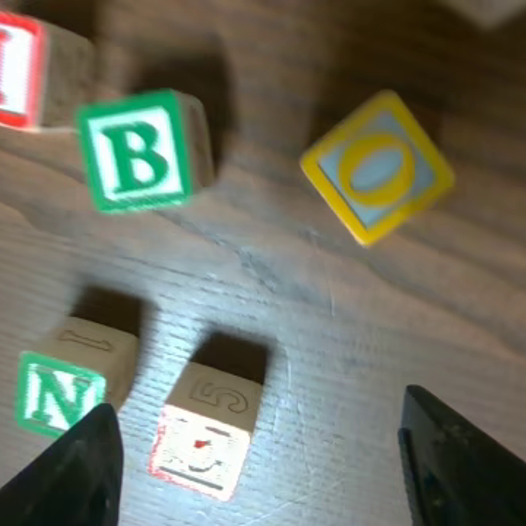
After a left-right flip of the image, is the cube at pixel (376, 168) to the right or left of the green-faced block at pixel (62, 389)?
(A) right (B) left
B

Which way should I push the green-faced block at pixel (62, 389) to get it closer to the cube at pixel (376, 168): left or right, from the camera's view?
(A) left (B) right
B

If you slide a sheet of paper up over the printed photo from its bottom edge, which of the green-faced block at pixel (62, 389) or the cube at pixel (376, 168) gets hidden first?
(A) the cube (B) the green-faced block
B

